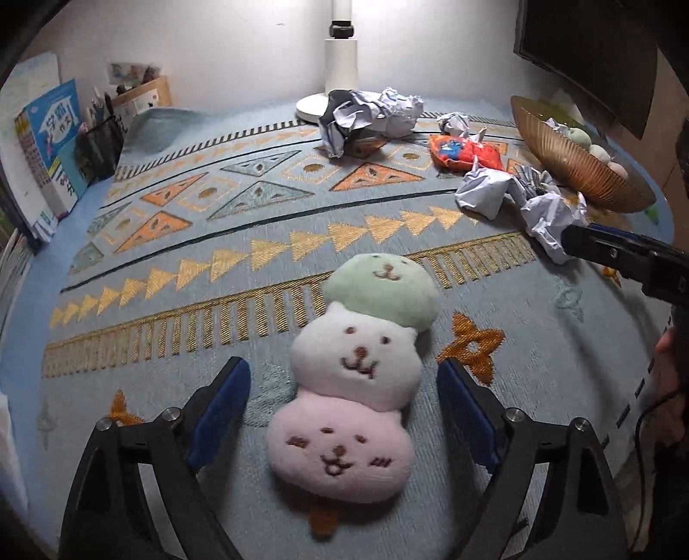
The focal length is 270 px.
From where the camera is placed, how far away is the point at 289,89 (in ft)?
1.105

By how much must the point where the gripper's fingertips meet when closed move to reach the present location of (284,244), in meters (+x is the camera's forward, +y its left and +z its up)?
(0.032, 0.036, 0.062)

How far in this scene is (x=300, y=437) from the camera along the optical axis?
74 millimetres

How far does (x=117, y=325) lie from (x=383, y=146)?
282 mm

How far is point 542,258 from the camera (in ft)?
0.514

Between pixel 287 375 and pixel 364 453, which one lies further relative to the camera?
pixel 287 375

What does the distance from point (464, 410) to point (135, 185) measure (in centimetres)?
37.4

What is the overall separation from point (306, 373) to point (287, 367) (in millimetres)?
31

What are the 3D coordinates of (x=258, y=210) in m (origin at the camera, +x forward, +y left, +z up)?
(0.184, 0.062, 0.057)

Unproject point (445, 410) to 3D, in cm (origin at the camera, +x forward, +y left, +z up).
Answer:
(10.4, -4.7, -5.5)

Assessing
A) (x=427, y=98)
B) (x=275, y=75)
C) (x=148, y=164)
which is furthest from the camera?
(x=427, y=98)

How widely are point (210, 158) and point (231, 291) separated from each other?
20.0 cm

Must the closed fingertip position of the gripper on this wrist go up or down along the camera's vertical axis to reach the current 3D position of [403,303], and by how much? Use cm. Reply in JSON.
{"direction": "up", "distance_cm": 2.9}

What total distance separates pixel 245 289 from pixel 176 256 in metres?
0.067

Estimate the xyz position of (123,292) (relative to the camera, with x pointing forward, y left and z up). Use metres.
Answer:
(0.142, 0.156, -0.003)

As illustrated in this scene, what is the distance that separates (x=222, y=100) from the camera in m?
0.313

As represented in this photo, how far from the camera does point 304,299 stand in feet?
0.455

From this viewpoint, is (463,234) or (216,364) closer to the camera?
(216,364)

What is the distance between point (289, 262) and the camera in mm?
154

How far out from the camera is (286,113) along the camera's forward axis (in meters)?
0.317

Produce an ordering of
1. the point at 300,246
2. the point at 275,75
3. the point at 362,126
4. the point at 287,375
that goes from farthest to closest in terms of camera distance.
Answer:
the point at 275,75
the point at 362,126
the point at 300,246
the point at 287,375

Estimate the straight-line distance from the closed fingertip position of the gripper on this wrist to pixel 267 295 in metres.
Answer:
0.051

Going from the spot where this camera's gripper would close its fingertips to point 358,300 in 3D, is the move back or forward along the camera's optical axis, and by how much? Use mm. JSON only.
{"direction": "back", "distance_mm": 25}

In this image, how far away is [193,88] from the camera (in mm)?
278

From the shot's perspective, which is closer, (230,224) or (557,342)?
(557,342)

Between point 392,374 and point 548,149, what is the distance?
0.307 metres

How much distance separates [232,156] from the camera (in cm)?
24.3
